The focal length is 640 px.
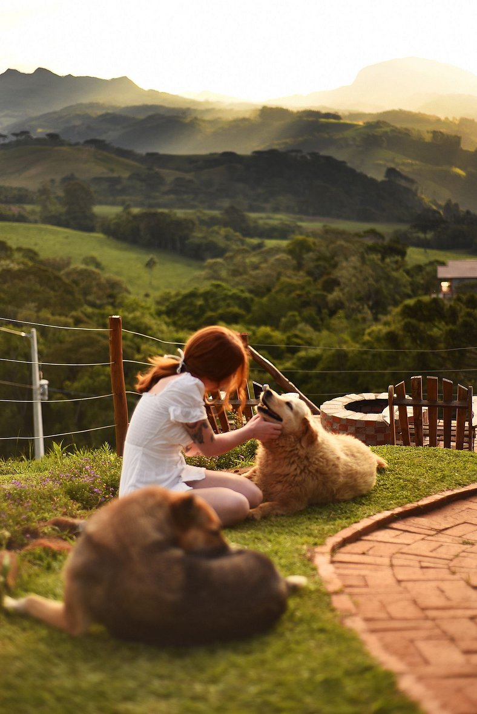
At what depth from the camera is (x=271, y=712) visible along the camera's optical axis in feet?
6.53

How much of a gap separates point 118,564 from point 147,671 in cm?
38

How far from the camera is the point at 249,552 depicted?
8.46ft

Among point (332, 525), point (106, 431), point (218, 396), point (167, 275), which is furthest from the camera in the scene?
point (167, 275)

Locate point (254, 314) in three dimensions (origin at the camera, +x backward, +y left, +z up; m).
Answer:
(-43.41, -1.09, 2.90)

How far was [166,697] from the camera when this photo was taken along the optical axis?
2061 millimetres

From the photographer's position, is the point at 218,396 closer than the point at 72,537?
No

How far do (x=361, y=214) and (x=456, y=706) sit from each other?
58117 millimetres

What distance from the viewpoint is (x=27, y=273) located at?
41625 mm

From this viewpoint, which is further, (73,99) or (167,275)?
(73,99)

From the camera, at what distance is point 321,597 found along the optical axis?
115 inches

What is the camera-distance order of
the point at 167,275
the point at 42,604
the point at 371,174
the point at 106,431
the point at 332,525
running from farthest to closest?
the point at 371,174 → the point at 167,275 → the point at 106,431 → the point at 332,525 → the point at 42,604

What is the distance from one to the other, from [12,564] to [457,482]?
144 inches

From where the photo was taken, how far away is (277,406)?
430 centimetres

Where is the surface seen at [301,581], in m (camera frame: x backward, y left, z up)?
(-2.92, -0.29, -1.03)

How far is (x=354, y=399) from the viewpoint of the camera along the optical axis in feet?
34.7

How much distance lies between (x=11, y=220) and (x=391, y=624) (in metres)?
53.3

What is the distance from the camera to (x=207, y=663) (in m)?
2.26

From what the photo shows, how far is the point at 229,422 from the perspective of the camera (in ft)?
24.1

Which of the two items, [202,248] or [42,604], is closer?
[42,604]

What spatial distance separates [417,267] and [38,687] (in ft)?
164

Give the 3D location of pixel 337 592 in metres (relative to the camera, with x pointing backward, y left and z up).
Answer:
(-3.00, -0.46, -1.11)

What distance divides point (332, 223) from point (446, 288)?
1837cm
